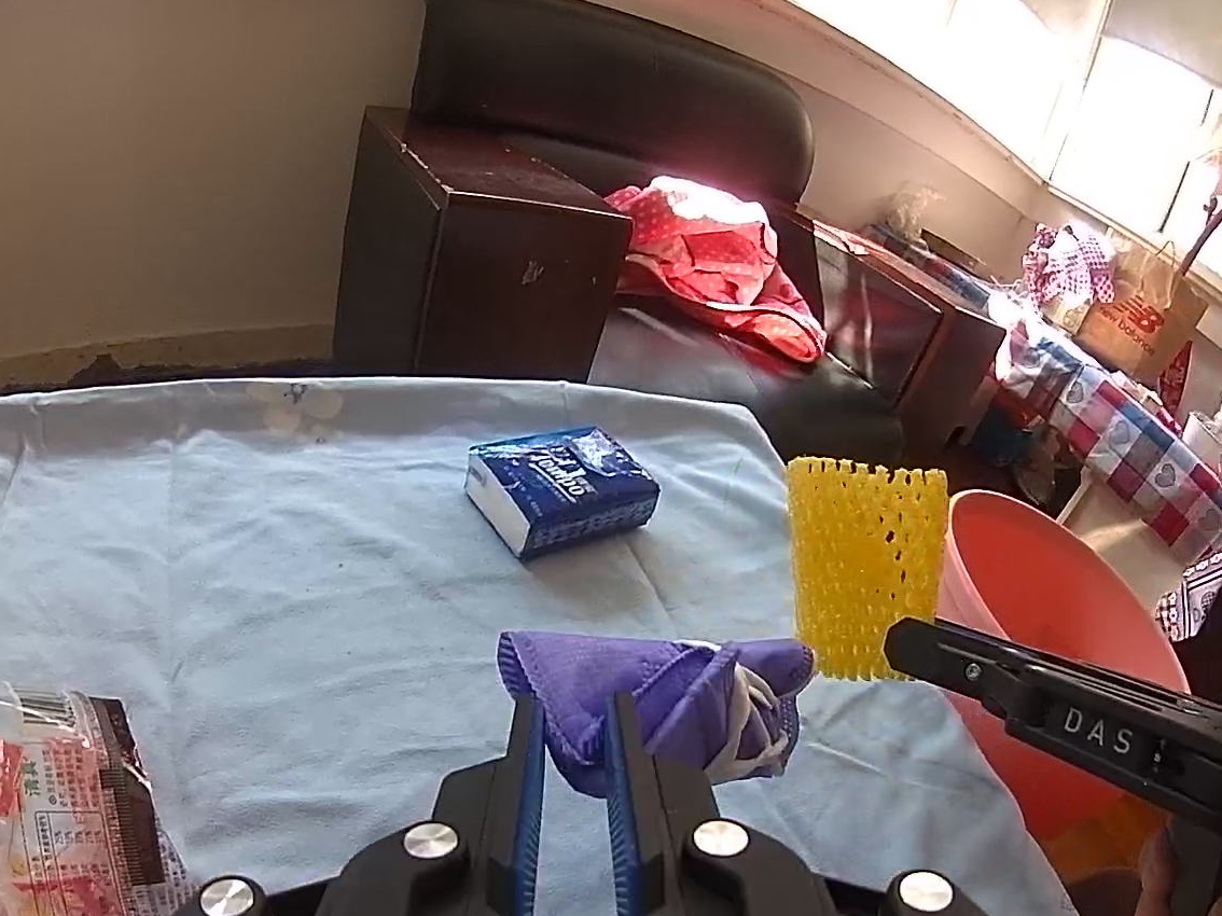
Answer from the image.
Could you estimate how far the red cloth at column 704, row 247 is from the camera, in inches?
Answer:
36.0 in
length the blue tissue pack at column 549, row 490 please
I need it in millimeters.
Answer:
78 mm
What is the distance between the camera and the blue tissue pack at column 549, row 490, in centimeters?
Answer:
28.3 cm
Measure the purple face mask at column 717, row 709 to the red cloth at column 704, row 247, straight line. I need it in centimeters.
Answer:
93.6 cm
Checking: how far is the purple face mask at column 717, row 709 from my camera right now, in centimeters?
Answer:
13.2 cm
